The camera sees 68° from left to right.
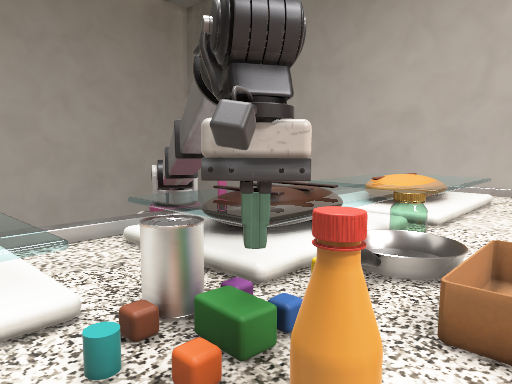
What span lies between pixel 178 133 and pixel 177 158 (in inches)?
2.16

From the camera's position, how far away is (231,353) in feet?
1.054

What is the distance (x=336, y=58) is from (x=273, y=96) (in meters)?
4.016

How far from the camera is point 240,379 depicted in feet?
0.964

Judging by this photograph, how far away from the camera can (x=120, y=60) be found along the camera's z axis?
494.9 cm

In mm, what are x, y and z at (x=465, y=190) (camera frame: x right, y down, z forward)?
(854, -6, 1546)

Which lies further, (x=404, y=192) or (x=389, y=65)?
(x=389, y=65)

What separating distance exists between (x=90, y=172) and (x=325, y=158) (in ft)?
9.565

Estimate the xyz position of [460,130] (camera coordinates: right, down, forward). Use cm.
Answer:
(176.0, -52.9, 326.4)

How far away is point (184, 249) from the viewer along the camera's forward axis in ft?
1.279

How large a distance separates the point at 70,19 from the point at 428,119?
13.508ft

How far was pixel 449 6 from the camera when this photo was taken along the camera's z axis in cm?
324.7

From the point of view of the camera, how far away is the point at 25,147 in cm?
422.6

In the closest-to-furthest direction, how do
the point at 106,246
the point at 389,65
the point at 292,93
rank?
the point at 292,93 < the point at 106,246 < the point at 389,65

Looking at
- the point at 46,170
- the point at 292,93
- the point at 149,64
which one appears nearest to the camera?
the point at 292,93

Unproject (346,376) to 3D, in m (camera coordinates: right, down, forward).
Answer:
(0.050, 0.101, 0.208)

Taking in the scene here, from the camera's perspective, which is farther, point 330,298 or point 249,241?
point 249,241

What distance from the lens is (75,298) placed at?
389mm

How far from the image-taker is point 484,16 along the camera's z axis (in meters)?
3.079

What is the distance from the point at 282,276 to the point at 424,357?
0.234 m

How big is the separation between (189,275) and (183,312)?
0.039 metres

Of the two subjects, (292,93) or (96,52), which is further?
(96,52)

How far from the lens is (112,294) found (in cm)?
46.3
